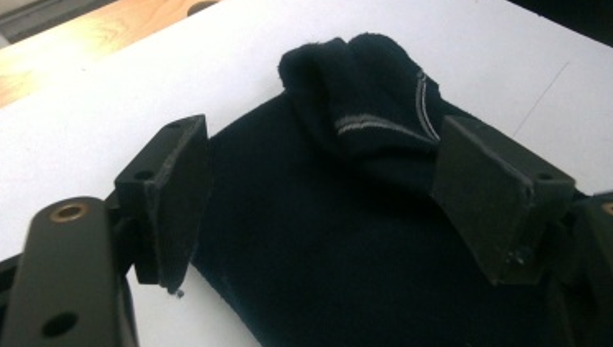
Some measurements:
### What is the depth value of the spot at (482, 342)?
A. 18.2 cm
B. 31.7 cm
A

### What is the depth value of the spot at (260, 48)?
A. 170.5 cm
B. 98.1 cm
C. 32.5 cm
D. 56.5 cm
C

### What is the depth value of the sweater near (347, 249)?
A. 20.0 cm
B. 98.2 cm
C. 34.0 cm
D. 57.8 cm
A

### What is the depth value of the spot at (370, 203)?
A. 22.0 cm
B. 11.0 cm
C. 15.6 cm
A

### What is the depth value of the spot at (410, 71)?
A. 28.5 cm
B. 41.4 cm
A

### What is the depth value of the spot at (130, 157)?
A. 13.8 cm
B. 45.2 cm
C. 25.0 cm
C

